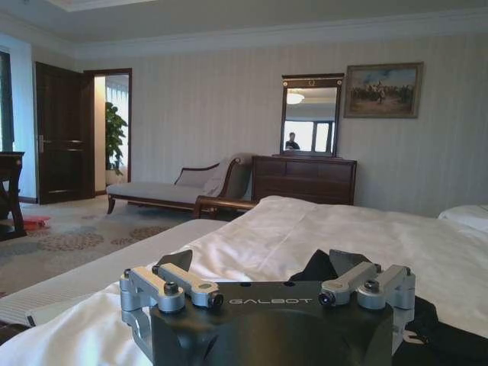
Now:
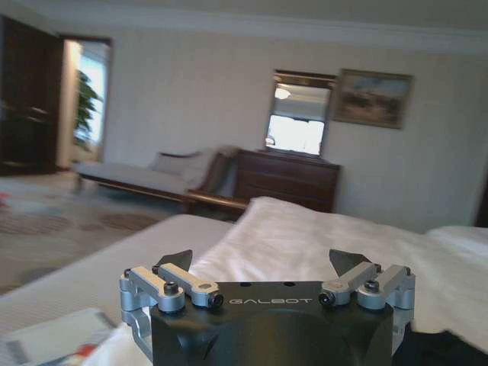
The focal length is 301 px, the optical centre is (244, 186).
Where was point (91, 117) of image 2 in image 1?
[121, 143]
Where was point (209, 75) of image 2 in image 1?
[221, 90]
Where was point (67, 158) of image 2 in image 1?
[103, 183]
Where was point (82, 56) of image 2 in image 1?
[110, 89]
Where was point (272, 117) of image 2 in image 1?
[286, 122]
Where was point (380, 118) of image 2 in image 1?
[393, 109]
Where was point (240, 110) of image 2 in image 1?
[253, 119]
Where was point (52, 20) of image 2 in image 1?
[80, 61]
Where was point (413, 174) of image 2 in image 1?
[436, 163]
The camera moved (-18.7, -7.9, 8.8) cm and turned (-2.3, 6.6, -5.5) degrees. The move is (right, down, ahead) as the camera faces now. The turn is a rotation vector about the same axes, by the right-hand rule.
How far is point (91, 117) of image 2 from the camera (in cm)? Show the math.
In image 1: (121, 143)
Lens distortion: small
Corrected for the turn = (121, 143) rotated by (2.3, -6.6, 5.5) degrees = (83, 114)
Disparity in x = 83 - 91 = -8 px, too small to triangulate
Depth ≈ 450.0 cm
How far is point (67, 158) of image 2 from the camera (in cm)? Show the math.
In image 1: (103, 183)
Lens distortion: small
Corrected for the turn = (103, 183) rotated by (2.3, -6.6, 5.5) degrees = (59, 154)
Disparity in x = 59 - 67 = -8 px, too small to triangulate
Depth ≈ 474.1 cm
